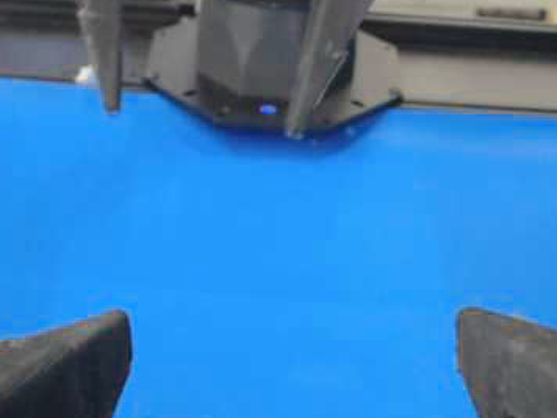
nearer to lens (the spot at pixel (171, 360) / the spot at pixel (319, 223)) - the spot at pixel (171, 360)
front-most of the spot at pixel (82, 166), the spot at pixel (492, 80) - the spot at pixel (82, 166)
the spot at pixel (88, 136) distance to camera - 0.718 m
